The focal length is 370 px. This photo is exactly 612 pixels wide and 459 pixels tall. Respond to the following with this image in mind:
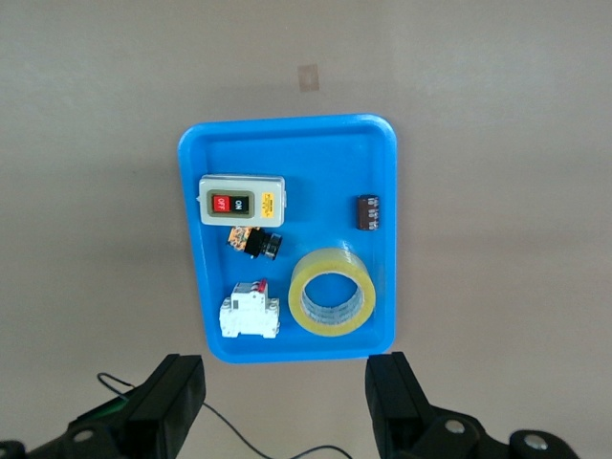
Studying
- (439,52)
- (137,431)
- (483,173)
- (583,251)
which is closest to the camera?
(137,431)

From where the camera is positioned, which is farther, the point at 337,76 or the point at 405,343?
the point at 405,343

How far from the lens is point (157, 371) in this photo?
16.2cm

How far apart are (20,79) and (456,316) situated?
0.655 metres

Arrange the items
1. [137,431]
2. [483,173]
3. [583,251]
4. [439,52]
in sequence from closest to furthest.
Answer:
[137,431]
[439,52]
[483,173]
[583,251]

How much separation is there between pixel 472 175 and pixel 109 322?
55.5 cm

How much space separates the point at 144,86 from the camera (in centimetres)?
45.1

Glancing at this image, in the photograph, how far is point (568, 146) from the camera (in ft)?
1.551

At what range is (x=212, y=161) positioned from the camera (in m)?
0.475

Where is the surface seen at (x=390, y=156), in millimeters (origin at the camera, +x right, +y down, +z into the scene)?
(99, -94, 450)

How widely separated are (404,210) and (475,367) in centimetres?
28.1

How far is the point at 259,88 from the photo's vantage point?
0.452 meters

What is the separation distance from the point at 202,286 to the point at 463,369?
41.4cm

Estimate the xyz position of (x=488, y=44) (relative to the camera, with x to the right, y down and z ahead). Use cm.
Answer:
(21.4, -22.6, 43.8)

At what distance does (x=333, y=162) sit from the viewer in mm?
476

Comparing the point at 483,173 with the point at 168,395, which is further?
the point at 483,173

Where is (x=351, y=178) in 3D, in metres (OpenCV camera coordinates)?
(0.055, -0.072, 0.482)

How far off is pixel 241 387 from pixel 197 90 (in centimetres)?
43.9

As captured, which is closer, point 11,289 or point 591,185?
point 591,185

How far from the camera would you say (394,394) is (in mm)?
141

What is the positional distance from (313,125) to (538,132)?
289mm

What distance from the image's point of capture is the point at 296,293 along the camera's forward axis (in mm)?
477

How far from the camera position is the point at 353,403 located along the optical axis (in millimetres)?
590
